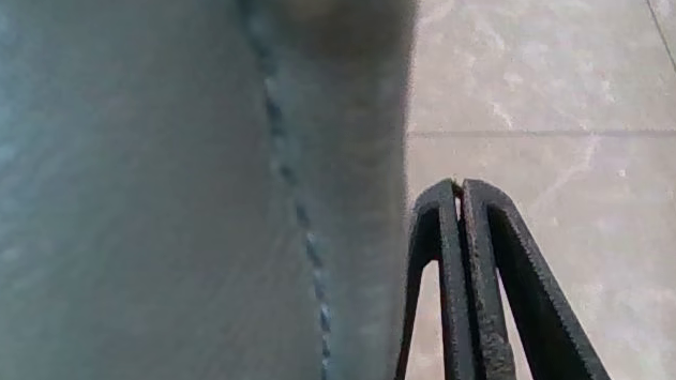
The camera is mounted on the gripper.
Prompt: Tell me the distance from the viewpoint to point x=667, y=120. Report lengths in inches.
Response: 43 in or so.

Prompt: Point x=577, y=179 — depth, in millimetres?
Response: The camera is 1019 mm from point x=577, y=179.

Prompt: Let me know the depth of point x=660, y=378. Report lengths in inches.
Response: I'd estimate 32 in.

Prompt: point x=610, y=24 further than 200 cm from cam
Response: No.

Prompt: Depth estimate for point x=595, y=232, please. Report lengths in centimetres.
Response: 96 cm, roughly.

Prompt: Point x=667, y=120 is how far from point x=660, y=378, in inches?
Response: The distance is about 18 in.

